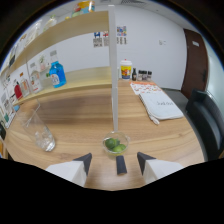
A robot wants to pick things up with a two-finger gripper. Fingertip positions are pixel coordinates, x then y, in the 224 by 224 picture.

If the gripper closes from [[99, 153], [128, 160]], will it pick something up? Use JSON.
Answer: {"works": true}

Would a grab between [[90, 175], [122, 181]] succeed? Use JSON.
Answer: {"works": false, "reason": "slips"}

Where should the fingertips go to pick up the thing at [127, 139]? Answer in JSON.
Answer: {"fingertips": [[98, 151], [131, 155]]}

